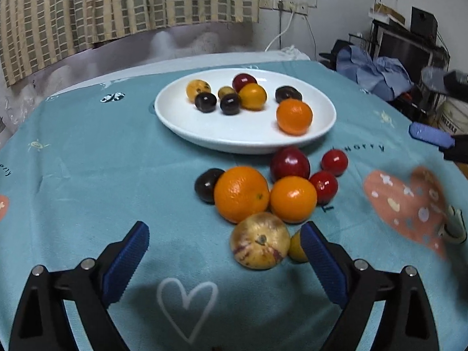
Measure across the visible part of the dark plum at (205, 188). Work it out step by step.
Physical size ≈ 2.9 cm
Edge pixels: (202, 201), (212, 168)
Apparent size = √((212 − 202)² + (201 − 168)²) = 34 px
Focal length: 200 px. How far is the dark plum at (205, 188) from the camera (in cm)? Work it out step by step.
Distance = focal length × physical size ÷ apparent size = 200 × 2.9 ÷ 34 = 17.1 cm
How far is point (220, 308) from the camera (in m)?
0.110
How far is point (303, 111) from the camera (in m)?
0.218
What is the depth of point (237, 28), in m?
0.916
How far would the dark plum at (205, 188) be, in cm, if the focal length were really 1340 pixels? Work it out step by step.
Distance = focal length × physical size ÷ apparent size = 1340 × 2.9 ÷ 34 = 114.3 cm
